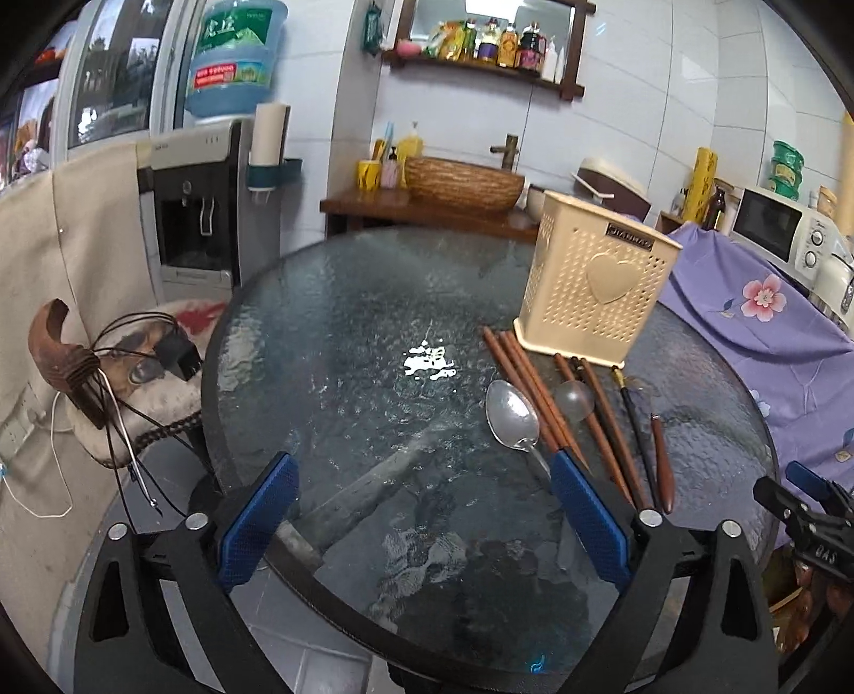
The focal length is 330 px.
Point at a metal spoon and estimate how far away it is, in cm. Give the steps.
Position in the image: (514, 423)
Endpoints: (507, 447), (537, 416)
Size in pixels = sqrt((537 - 507)^2 + (447 - 416)^2) = 43 px
Real size ≈ 3.1 cm
Distance = focal length * real size / size in pixels = 330 * 3.1 / 43 = 23.8 cm
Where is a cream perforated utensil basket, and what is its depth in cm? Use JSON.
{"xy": [600, 268], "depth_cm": 26.2}
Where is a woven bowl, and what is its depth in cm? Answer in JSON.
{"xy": [458, 184], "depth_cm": 80.2}
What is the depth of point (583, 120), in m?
0.929
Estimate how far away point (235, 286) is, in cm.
78.7
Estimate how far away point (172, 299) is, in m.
0.798
